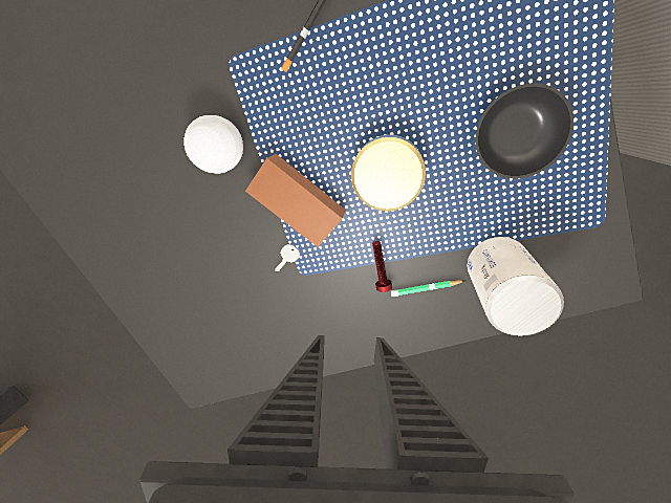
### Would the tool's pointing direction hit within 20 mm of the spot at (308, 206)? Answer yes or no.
no

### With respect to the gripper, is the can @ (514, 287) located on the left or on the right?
right

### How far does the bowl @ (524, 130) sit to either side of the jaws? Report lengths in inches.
right 7.9

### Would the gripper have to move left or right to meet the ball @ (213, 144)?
left

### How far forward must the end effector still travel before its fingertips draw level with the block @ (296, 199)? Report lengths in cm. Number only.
27.9

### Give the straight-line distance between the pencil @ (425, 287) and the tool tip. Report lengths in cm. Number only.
33.1

